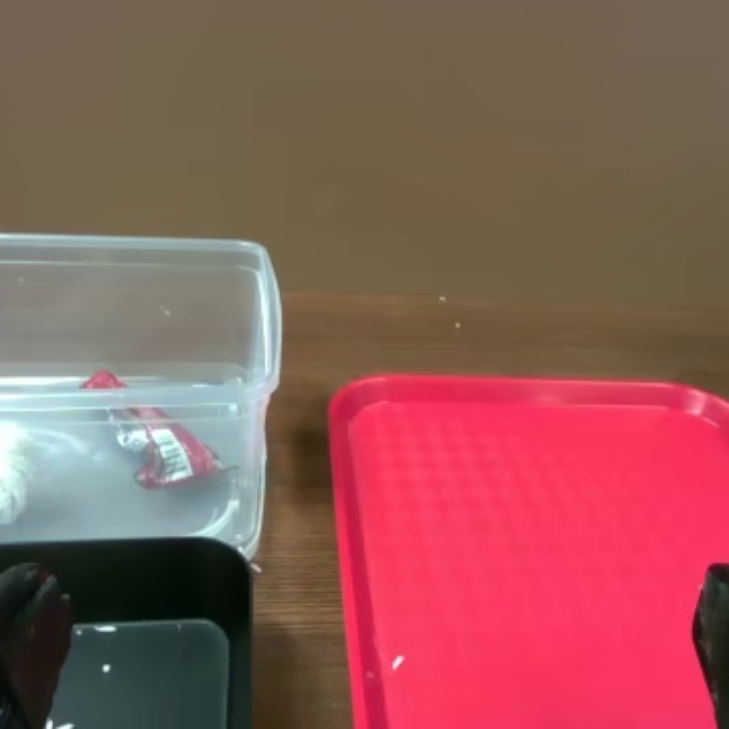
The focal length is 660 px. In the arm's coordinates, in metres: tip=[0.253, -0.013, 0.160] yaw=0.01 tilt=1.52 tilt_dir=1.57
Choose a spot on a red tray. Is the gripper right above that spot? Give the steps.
Red tray: pixel (549, 497)
Going straight down, the gripper lands: below the image
Gap right in the image ≈ 0.115 m
Gap up in the image ≈ 0.232 m
Image right, in the arm's axes = (cos(yaw), sin(yaw)) = (cos(0.01), sin(0.01)) = (1.000, 0.010)
Image up, in the arm's axes = (-sin(yaw), cos(yaw)) = (-0.010, 1.000)
Move = gap right × image right + gap up × image up = 0.115 × (1.000, 0.010) + 0.232 × (-0.010, 1.000) = (0.113, 0.233) m
Goal = tip + move = (0.253, -0.013) + (0.113, 0.233) = (0.366, 0.220) m
Length of the move = √(0.113² + 0.233²) = 0.259 m
Lined up (within 0.02 m)? 0.259 ≥ 0.02, so no
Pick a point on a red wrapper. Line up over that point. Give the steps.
Red wrapper: pixel (181, 458)
Going straight down, the gripper lands: below the image
Gap right in the image ≈ -0.080 m
Gap up in the image ≈ 0.178 m
Image right, in the arm's axes = (cos(yaw), sin(yaw)) = (cos(0.01), sin(0.01)) = (1.000, 0.010)
Image up, in the arm's axes = (-sin(yaw), cos(yaw)) = (-0.010, 1.000)
Move = gap right × image right + gap up × image up = -0.080 × (1.000, 0.010) + 0.178 × (-0.010, 1.000) = (-0.082, 0.177) m
Goal = tip + move = (0.253, -0.013) + (-0.082, 0.177) = (0.171, 0.164) m
Length of the move = √((-0.082)² + 0.177²) = 0.195 m
Lined up before moving (within 0.02 m)? 0.195 ≥ 0.02, so no
